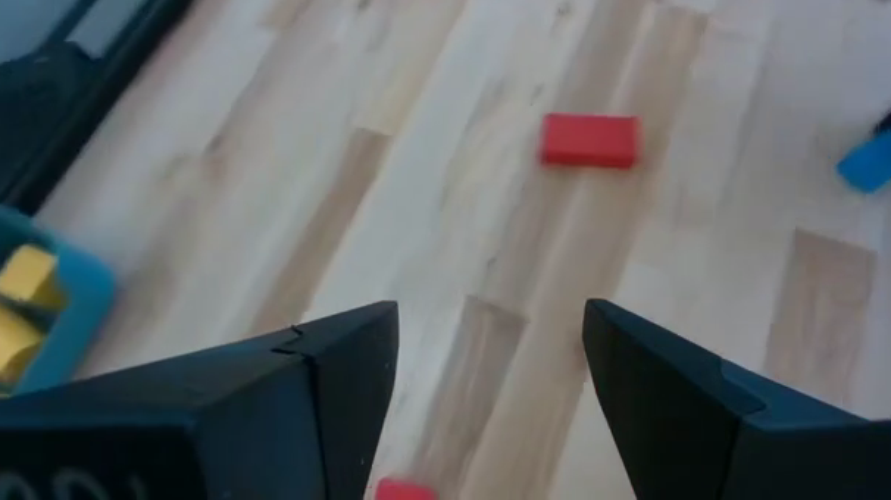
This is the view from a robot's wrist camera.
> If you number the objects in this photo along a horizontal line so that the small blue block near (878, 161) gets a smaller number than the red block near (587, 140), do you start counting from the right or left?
right
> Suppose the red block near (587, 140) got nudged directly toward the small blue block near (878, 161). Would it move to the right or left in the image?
right
